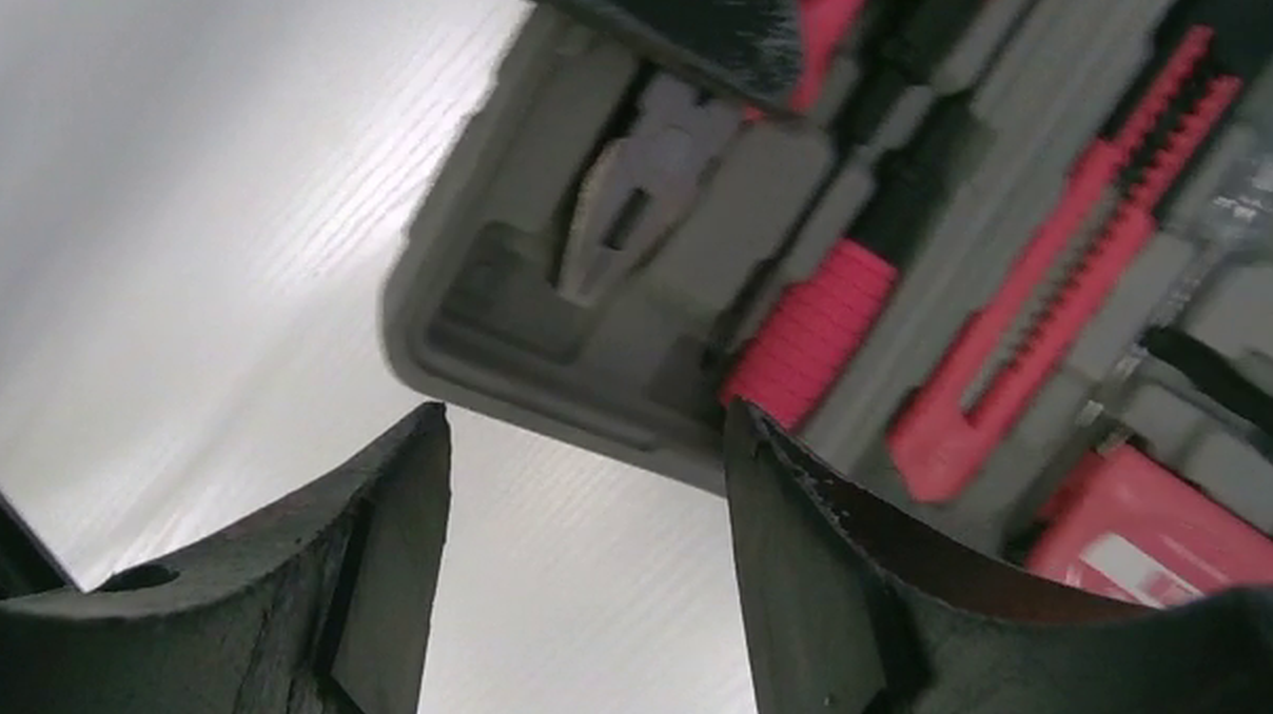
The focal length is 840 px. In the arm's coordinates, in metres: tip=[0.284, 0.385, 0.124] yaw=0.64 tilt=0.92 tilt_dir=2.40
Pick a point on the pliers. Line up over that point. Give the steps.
Pliers: at (622, 196)
Going straight down, the gripper lands at: (681, 374)
Error right in the picture ≈ 0.003 m
Error up in the picture ≈ 0.040 m
Picture right, in the arm's axes = (cos(yaw), sin(yaw)) = (cos(0.64), sin(0.64)) = (0.802, 0.597)
Picture up, in the arm's axes = (-sin(yaw), cos(yaw)) = (-0.597, 0.802)
Move = error right × picture right + error up × picture up = 0.003 × (0.802, 0.597) + 0.040 × (-0.597, 0.802) = (-0.021, 0.034) m
New position = tip + move = (0.284, 0.385) + (-0.021, 0.034) = (0.263, 0.419) m
Length of the move = √((-0.021)² + 0.034²) = 0.040 m
Already lined up (within 0.02 m)? 0.040 ≥ 0.02, so no
